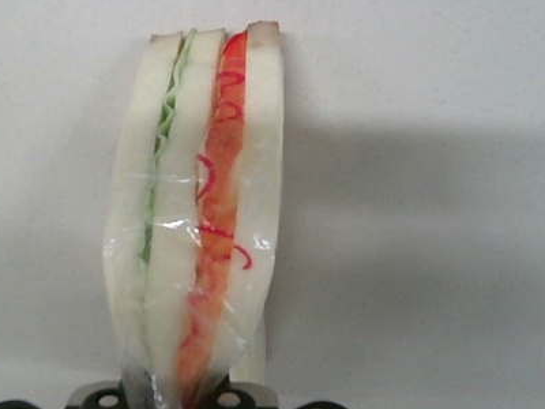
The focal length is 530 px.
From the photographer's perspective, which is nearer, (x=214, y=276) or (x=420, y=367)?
(x=214, y=276)

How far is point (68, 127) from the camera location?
0.659 ft

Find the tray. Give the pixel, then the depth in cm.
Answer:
(466, 197), 21.1 cm

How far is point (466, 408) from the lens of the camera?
0.24 m

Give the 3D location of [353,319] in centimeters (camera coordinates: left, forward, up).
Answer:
(-3.4, 22.7, -4.8)

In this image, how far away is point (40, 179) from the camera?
0.679 ft

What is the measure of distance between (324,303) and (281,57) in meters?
0.10

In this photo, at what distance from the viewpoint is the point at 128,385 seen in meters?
0.12

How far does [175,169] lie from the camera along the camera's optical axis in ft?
0.48

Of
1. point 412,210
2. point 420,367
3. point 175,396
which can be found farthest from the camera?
point 420,367

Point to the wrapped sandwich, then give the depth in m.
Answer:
(200,210), 0.141 m

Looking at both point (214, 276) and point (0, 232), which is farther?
point (0, 232)

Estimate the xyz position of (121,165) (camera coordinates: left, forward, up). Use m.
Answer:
(0.043, 0.146, 0.011)

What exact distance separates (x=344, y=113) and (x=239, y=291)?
0.305 ft

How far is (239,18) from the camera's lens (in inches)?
7.48

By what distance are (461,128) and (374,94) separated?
0.116ft

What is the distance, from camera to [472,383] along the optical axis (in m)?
0.24

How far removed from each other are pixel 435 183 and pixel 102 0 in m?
0.14

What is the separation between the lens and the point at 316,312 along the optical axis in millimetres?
226
